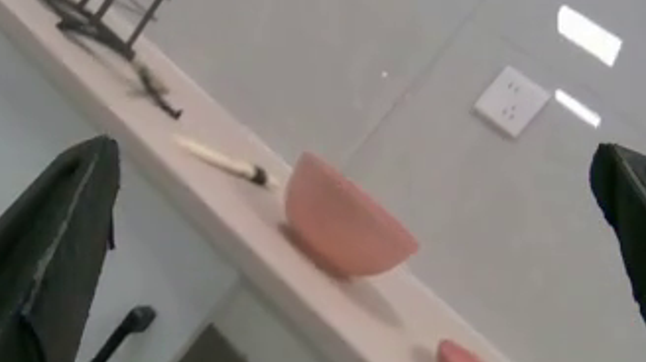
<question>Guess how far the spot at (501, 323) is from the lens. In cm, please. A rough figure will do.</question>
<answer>100 cm</answer>
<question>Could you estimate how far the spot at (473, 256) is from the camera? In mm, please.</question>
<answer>1031 mm</answer>
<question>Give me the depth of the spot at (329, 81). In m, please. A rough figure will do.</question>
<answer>1.15 m</answer>
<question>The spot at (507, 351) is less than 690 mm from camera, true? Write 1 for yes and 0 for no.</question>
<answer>0</answer>
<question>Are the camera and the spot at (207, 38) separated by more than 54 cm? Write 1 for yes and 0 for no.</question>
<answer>1</answer>
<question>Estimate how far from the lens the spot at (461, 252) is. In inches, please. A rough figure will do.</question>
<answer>41 in</answer>
